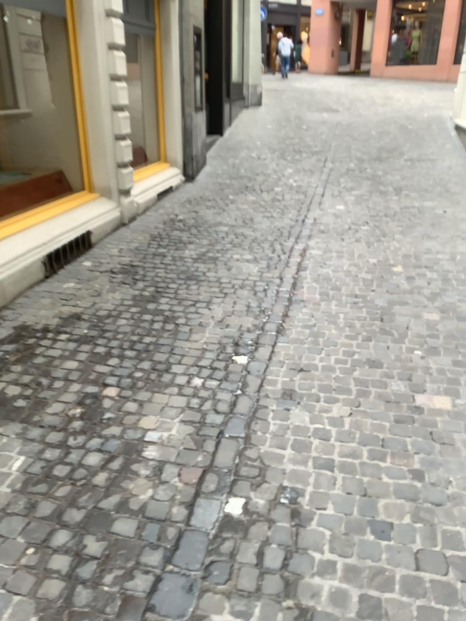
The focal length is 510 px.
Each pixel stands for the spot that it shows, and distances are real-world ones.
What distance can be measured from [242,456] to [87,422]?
0.81 meters

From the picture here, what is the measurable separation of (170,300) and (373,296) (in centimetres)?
155

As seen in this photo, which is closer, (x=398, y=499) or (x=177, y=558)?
(x=177, y=558)

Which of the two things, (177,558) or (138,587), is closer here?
(138,587)

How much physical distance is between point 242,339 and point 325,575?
68.8 inches

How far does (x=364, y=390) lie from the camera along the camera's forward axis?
278 cm

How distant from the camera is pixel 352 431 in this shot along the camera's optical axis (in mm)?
2467

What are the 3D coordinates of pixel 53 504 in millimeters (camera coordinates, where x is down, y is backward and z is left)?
(809, -2055, 719)

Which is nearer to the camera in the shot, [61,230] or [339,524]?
[339,524]

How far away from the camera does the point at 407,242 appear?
488 centimetres

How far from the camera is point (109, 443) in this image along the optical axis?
2.40 metres

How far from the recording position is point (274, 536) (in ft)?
6.29

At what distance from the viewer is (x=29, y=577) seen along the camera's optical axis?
1.75m

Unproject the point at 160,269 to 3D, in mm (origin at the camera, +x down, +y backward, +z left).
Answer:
(-299, -4426, 623)

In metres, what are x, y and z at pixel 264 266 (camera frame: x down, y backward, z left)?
(-0.32, -4.43, -0.28)

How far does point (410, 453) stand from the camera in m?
2.32

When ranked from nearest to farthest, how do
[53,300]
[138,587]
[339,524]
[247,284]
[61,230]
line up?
[138,587] < [339,524] < [53,300] < [247,284] < [61,230]

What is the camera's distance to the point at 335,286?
4.08m

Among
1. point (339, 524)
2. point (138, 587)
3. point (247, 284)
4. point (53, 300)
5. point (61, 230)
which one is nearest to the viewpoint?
point (138, 587)

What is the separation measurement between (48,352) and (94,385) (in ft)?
1.78

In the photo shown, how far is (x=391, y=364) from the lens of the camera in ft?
9.94

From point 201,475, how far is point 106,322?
64.9 inches

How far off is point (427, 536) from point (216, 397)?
4.03 feet
